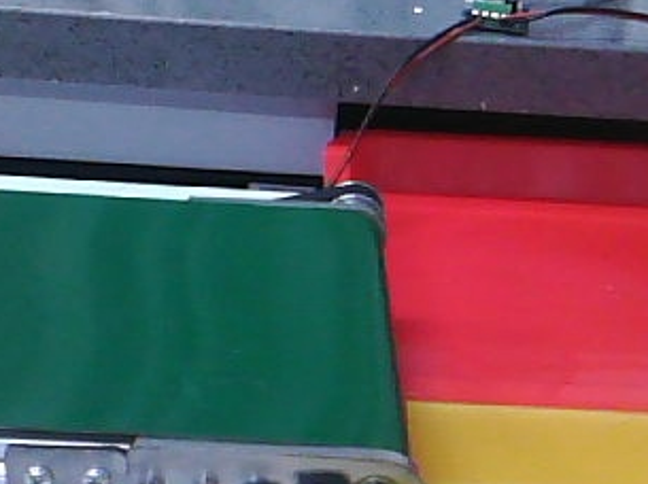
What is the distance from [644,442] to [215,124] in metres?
0.301

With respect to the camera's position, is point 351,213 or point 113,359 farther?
point 351,213

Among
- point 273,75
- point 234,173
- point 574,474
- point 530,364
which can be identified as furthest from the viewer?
point 234,173

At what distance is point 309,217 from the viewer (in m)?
0.406

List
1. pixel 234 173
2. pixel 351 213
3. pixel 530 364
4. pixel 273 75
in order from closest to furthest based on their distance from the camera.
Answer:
pixel 351 213 < pixel 530 364 < pixel 273 75 < pixel 234 173

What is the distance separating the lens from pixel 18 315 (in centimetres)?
33.2

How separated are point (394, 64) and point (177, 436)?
0.312 metres

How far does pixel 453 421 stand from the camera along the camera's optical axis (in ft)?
1.220

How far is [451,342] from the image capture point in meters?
0.458

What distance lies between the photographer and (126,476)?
0.283m

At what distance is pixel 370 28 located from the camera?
55.1cm

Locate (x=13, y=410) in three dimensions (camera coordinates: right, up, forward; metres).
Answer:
(-0.087, -0.047, 0.289)

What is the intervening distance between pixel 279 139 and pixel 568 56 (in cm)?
15.9

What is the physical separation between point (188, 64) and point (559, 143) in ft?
0.680

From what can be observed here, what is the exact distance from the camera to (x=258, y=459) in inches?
11.11

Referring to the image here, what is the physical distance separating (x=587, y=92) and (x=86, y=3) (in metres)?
0.268

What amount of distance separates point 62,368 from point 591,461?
0.622ft

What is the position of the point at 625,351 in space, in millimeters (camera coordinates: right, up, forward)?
(132, -48, 462)

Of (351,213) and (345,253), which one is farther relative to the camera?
(351,213)

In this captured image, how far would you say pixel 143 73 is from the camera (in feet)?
1.812

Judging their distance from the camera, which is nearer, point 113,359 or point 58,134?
point 113,359

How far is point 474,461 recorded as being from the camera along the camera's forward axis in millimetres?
374

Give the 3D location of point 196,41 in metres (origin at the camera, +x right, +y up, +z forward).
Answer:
(-0.066, 0.104, 0.544)
